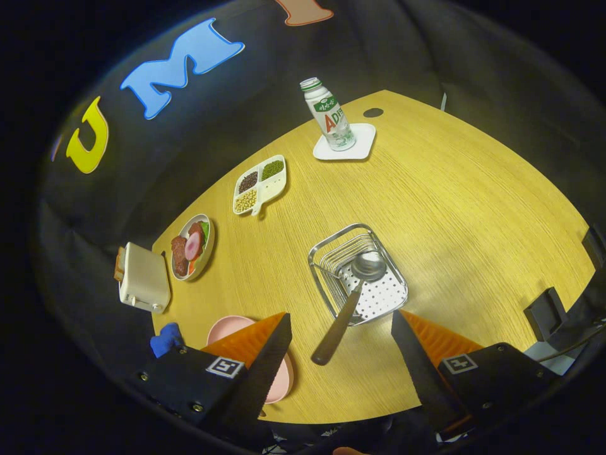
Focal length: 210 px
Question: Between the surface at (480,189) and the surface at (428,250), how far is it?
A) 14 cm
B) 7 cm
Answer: A) 14 cm

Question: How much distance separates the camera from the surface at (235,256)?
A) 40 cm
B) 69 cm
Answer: A) 40 cm

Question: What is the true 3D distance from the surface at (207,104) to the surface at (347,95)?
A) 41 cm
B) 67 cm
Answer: A) 41 cm

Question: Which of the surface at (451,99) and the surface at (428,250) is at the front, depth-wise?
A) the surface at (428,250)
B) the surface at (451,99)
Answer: A) the surface at (428,250)

